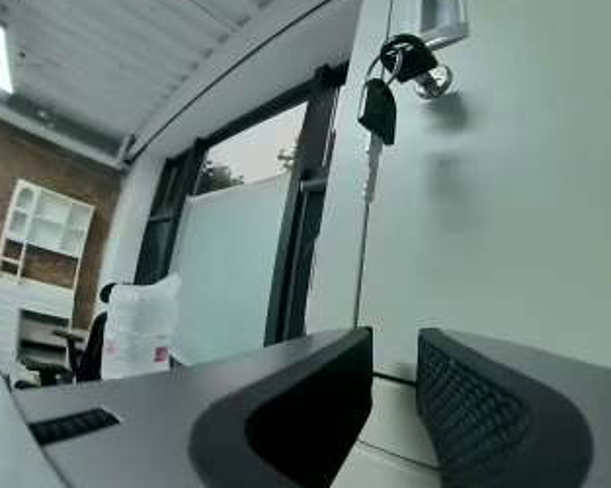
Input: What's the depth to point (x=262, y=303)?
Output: ~1554 millimetres
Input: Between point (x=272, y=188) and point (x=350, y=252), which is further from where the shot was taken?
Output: point (x=272, y=188)
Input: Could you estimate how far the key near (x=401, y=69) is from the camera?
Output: ~112 millimetres
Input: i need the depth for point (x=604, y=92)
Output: ~68 millimetres
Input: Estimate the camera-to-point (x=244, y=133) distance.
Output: ~2293 millimetres
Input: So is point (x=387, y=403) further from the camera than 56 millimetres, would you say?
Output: yes
